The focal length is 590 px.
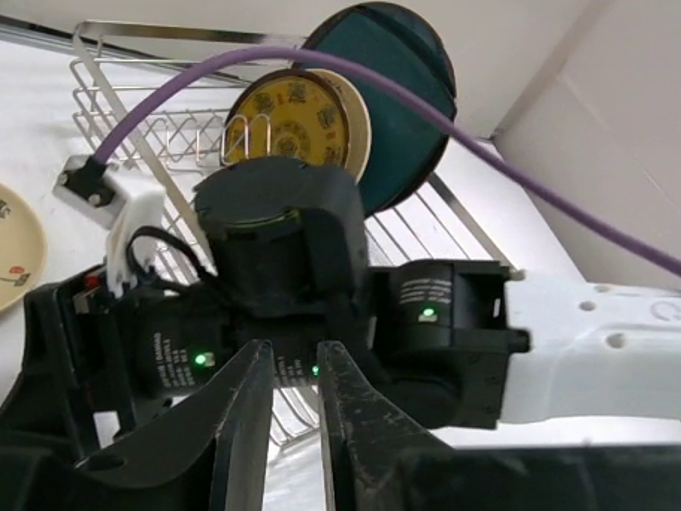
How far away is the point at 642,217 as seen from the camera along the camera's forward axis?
878 mm

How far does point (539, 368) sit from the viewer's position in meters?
0.265

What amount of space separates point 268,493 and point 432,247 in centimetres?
40.6

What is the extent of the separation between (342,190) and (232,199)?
0.156 feet

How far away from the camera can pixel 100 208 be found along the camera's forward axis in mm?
288

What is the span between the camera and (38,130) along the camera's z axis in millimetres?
536

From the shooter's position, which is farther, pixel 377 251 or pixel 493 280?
pixel 377 251

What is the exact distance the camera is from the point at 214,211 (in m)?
0.246

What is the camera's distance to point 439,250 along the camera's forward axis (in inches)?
29.28

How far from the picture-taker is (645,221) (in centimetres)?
87.6

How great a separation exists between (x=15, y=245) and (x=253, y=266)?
0.950 feet

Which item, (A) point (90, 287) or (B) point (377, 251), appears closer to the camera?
(A) point (90, 287)

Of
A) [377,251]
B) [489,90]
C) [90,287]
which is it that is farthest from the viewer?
[489,90]

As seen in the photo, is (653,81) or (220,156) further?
(653,81)

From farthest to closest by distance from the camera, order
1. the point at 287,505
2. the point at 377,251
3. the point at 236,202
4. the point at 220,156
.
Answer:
the point at 377,251 → the point at 220,156 → the point at 287,505 → the point at 236,202

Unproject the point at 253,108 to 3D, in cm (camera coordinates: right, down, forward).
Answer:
(-8.9, -14.8, 59.6)

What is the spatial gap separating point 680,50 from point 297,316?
32.08 inches

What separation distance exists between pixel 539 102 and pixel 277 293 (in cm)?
90.3

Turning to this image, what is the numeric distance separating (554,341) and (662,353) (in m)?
0.047

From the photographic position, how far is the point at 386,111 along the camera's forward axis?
1.894 ft

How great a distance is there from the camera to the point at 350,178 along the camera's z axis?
26.6 cm

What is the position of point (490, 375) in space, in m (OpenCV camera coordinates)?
(0.068, 0.055, 0.266)

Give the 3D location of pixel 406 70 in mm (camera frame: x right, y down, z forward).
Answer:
(63, -176, 571)
